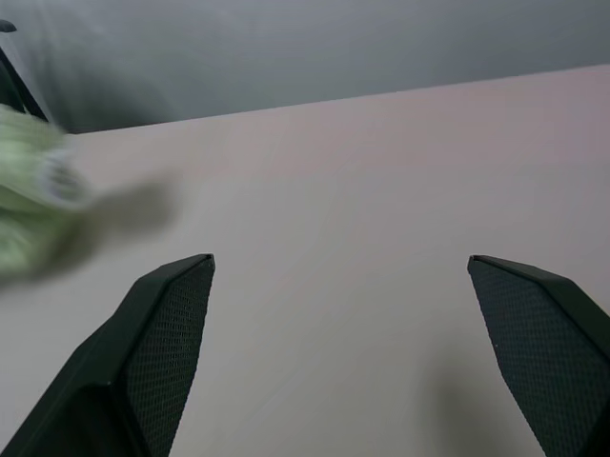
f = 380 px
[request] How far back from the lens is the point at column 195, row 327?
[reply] Around 8.9 centimetres.
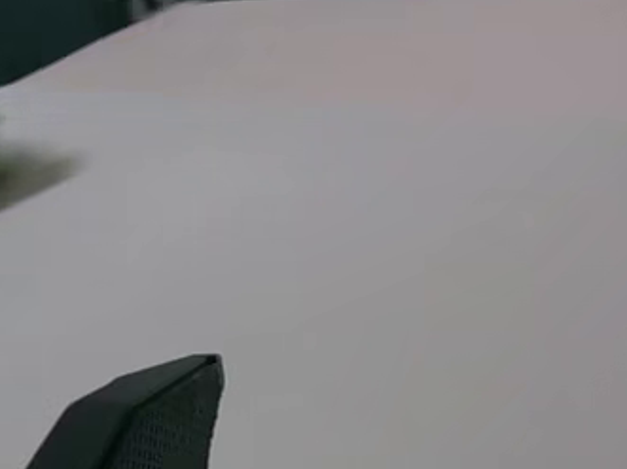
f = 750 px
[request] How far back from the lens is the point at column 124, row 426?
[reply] Around 7.3 centimetres.
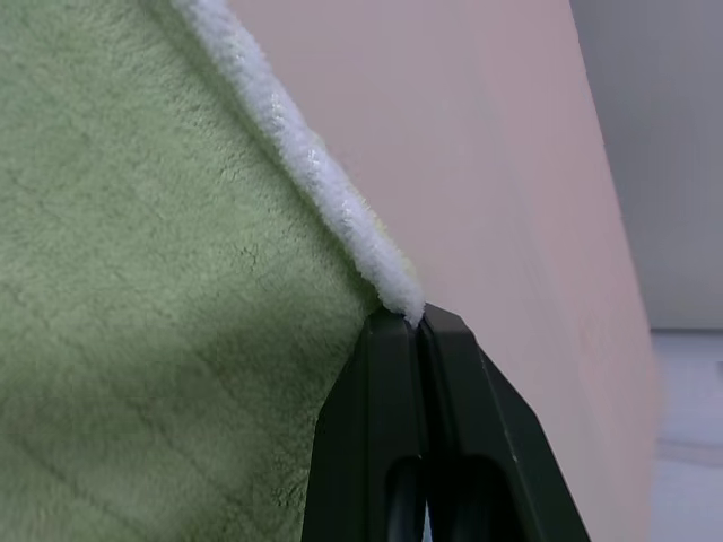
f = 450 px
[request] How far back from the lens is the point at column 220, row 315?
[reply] Around 8.1 centimetres.
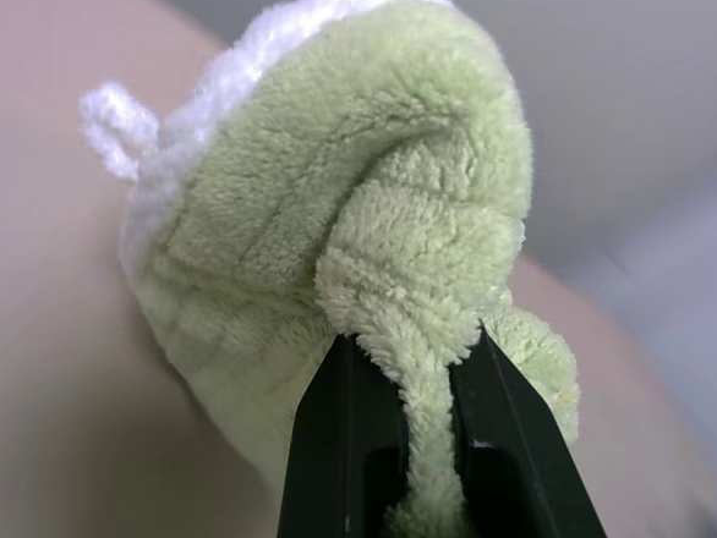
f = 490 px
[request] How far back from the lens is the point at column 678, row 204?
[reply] Around 89.2 centimetres.
